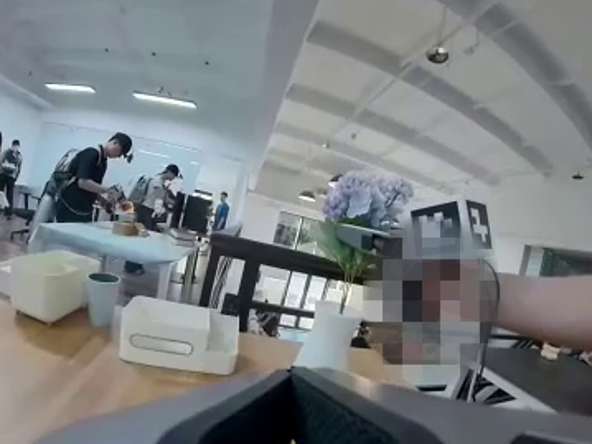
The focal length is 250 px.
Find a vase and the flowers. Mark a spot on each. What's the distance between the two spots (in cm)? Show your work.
Vase: at (330, 334), depth: about 37.9 cm
Flowers: at (368, 200), depth: about 32.7 cm
Offset across the image: about 20.6 cm
Depth offset = 37.9 - 32.7 = 5.2 cm
Distance = sqrt(offset across the image^2 + depth offset^2) = sqrt(20.6^2 + 5.2^2) = 21.2 cm
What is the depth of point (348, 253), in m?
0.347
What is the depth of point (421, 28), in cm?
218.6
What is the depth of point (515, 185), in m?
4.406
